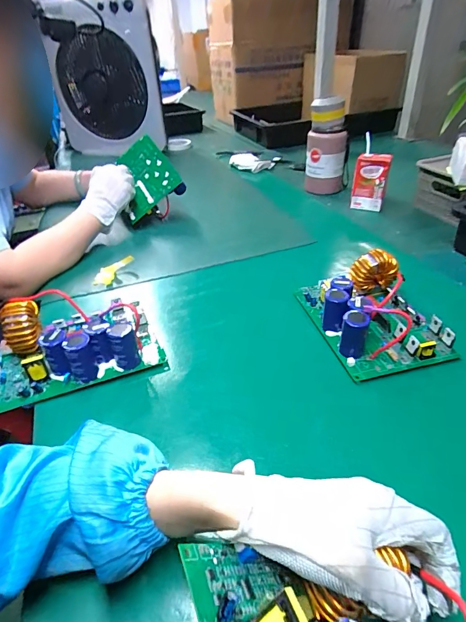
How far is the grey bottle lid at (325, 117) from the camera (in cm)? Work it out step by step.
Edges: (328, 97), (328, 133)
Real size ≈ 7.9 cm
Apparent size = 133 − 97 = 36 px
Focal length ≈ 370 px
Depth = focal length × real size / apparent size = 370 × 7.9 / 36 = 81.2 cm
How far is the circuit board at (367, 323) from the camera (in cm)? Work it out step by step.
Edges: (363, 253), (439, 364)
Real size ≈ 17.5 cm
Apparent size = √((439 − 363)² + (364 − 253)²) = 135 px
Depth = focal length × real size / apparent size = 370 × 17.5 / 135 = 48.0 cm
